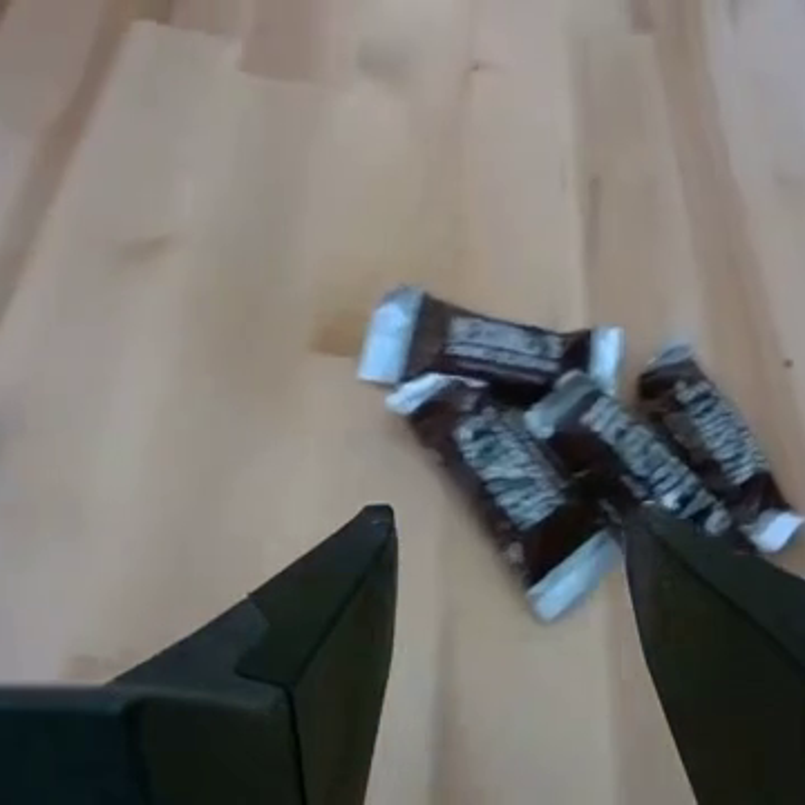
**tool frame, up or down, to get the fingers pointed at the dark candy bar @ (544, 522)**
Down.

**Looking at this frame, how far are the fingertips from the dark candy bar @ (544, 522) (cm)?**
About 8.9cm.

